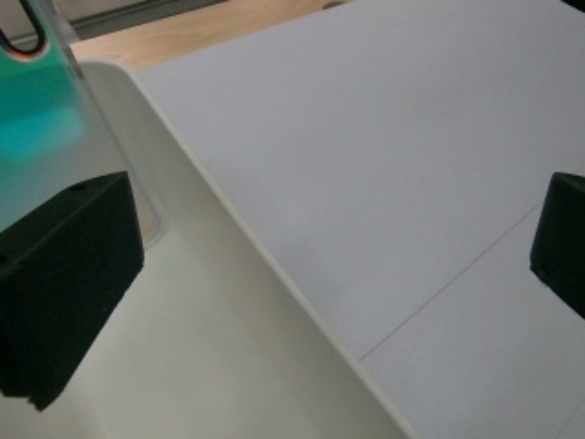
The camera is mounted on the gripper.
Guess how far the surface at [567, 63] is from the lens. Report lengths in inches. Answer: Depth: 16.2 inches.
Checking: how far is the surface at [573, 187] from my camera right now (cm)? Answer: Estimated at 7.4 centimetres.
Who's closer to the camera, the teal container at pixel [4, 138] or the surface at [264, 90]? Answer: That would be the teal container at pixel [4, 138].
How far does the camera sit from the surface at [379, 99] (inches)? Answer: About 13.8 inches from the camera.
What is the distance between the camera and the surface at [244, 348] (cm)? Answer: I'd estimate 21.3 centimetres.
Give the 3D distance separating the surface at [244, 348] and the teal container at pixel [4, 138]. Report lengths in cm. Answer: About 15.6 centimetres.
